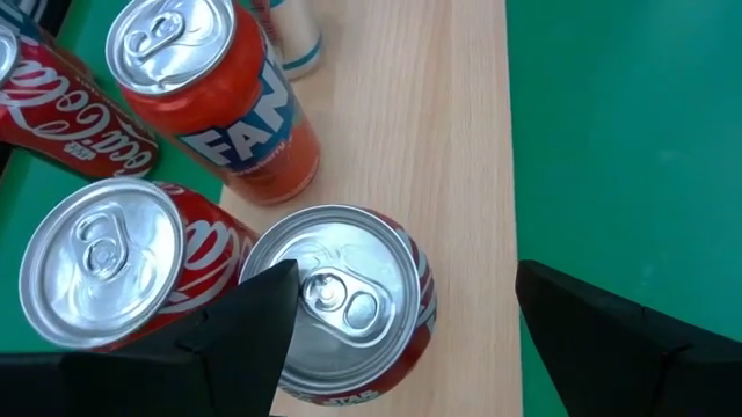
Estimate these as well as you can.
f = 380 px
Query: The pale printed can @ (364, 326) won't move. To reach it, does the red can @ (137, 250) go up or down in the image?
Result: Down.
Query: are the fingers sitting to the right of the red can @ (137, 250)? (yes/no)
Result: Yes.
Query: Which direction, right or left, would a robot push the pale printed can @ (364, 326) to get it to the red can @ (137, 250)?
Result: Left.
